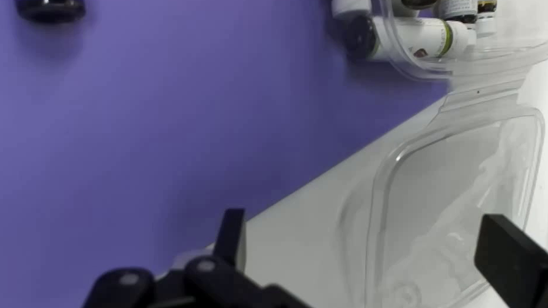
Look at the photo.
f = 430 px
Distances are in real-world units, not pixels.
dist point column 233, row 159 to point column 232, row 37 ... 6.2cm.
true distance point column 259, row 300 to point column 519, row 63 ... 34.3cm.
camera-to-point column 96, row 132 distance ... 18.8cm.
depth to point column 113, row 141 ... 19.1cm.
